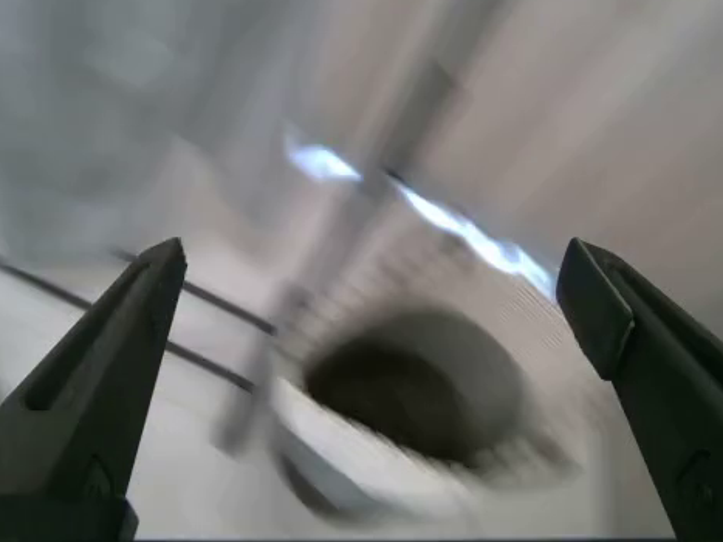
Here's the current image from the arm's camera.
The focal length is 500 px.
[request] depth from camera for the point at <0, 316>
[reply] The camera is 874mm from the point at <0, 316>.
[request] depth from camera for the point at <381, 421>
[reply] The camera is 1047mm from the point at <381, 421>.
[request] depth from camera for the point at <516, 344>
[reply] The camera is 900mm from the point at <516, 344>.
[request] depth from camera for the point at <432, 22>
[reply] The camera is 1077mm from the point at <432, 22>.
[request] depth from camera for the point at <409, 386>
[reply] The camera is 1051mm from the point at <409, 386>.
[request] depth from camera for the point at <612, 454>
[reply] The camera is 1242mm from the point at <612, 454>.
